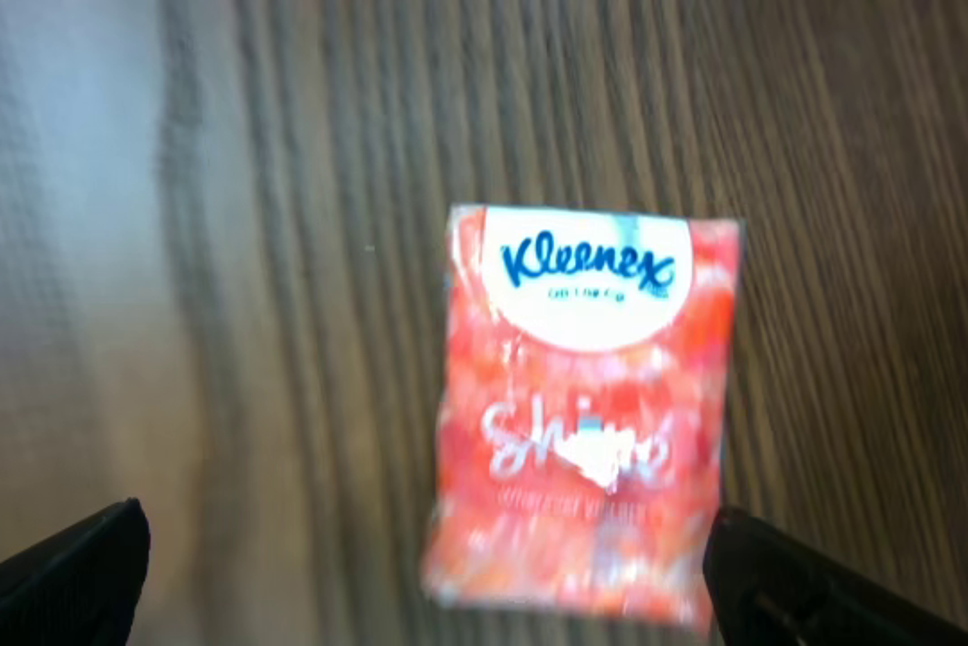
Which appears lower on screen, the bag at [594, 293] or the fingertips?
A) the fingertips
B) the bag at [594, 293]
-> A) the fingertips
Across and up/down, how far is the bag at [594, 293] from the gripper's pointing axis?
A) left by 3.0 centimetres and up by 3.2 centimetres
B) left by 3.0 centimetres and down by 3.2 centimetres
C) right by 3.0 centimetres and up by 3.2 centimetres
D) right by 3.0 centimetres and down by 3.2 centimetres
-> C) right by 3.0 centimetres and up by 3.2 centimetres
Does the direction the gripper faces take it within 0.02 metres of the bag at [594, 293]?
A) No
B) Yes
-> A) No
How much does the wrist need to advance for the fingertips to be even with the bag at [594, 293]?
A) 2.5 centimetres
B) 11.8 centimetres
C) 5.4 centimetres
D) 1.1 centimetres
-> A) 2.5 centimetres
